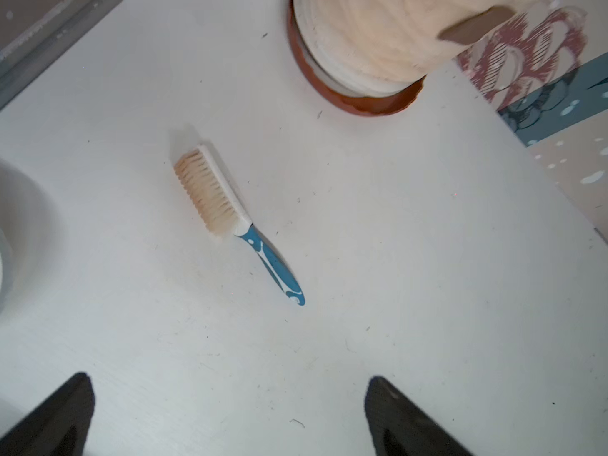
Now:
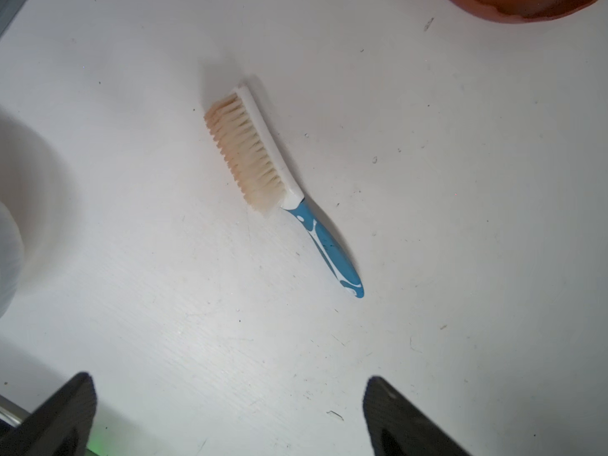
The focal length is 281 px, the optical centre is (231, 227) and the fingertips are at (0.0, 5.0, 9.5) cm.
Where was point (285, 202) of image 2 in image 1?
[238, 227]
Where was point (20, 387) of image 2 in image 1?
out of view
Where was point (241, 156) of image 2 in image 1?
[204, 192]
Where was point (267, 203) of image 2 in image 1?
[225, 227]
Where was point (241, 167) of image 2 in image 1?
[204, 201]
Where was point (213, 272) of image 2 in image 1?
[182, 293]
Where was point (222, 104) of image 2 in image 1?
[189, 156]
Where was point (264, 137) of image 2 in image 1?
[220, 179]
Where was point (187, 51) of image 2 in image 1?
[158, 122]
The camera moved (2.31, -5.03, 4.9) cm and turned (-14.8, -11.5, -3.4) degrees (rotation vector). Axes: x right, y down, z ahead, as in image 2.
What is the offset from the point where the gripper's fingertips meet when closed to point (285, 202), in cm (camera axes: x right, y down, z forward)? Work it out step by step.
Same point in image 1: (238, 227)
Lens distortion: small
Without the rotation = (238, 227) rotated by (14.8, 11.5, 3.4) degrees = (299, 154)
Parallax in y = 154 - 202 = -48 px
Pixels from centre = 154 - 227 = -73 px
Depth = (focal length * move down - pixels from centre * move ahead) / parallax = (281 * (-5.03) - (-73) * 4.9) / (-48) = (-1413.43 - (-357.7)) / (-48) = -1055.73 / (-48) = 22.0 cm
Right of the camera = (x - centre x) * depth / focal length = (285 - 231) * 22.0 / 281 = 4.2 cm
Down from the camera = (y - centre y) * depth / focal length = (202 - 227) * 22.0 / 281 = -2.0 cm
From the fingertips = (right, down, depth) - fingertips = (4.2, -2.0, 22.0) - (0.0, 5.0, 9.5) = (4.2, -7.0, 12.5) cm
Between the fingers? no
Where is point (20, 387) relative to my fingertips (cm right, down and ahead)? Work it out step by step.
Same point in image 1: out of view, so can't triangulate
Depth by eye ≈ 23.9 cm
Right of the camera ≈ -18.0 cm
Down from the camera ≈ 12.7 cm
From the fingertips = (right, down, depth) - fingertips = (-18.0, 12.7, 23.9) - (0.0, 5.0, 9.5) = (-18.0, 7.7, 14.4) cm
Between the fingers? no
